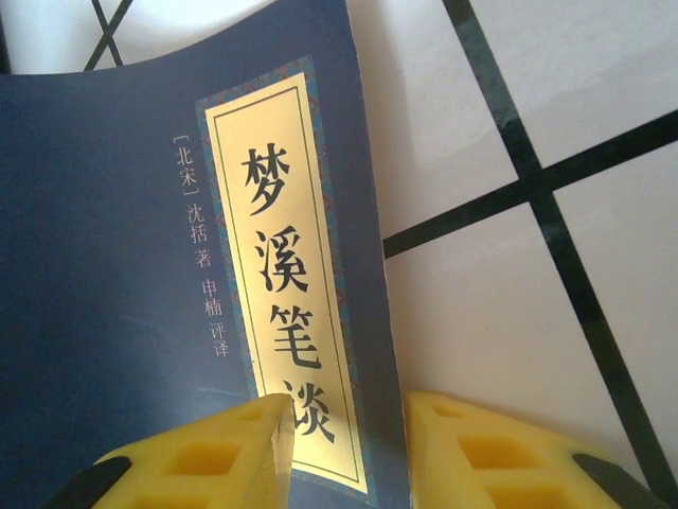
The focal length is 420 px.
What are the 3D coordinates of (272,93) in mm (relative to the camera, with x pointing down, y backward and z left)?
(-34, -86, 14)

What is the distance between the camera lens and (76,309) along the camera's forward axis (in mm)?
131

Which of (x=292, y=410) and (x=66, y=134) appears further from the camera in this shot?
(x=66, y=134)

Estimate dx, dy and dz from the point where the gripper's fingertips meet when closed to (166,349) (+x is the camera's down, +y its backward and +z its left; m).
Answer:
(-0.009, -0.024, 0.050)

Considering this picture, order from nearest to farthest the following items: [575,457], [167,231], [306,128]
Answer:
[575,457] < [306,128] < [167,231]

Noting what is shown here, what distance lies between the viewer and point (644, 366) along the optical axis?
0.06 metres

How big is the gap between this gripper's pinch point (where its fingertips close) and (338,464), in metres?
0.01

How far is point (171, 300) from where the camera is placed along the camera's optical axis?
0.11m

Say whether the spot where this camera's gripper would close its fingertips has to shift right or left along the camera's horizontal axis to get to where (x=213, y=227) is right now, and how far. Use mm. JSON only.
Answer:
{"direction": "left", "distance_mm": 32}

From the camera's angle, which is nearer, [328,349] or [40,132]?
[328,349]

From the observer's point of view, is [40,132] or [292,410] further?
[40,132]

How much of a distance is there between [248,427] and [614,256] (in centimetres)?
6.6

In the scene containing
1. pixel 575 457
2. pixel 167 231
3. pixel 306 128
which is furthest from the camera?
pixel 167 231

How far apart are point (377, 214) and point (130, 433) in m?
0.10

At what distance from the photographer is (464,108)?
7.3 centimetres

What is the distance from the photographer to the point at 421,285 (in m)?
0.09

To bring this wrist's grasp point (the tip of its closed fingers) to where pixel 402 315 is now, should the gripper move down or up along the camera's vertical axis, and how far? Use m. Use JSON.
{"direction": "up", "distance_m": 0.022}

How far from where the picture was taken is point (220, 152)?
0.10 meters

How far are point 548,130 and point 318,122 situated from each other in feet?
0.13

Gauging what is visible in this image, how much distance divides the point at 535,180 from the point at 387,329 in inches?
1.48

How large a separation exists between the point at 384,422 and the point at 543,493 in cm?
3.4

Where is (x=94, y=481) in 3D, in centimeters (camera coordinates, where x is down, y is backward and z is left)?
(3.1, -5.8, 3.4)

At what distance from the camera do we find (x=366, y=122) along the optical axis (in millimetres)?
79

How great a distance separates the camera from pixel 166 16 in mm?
116

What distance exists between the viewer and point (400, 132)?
81mm

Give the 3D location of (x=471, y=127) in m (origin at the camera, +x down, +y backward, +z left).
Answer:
(-0.023, -0.073, -0.023)

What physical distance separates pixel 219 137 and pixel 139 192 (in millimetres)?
33
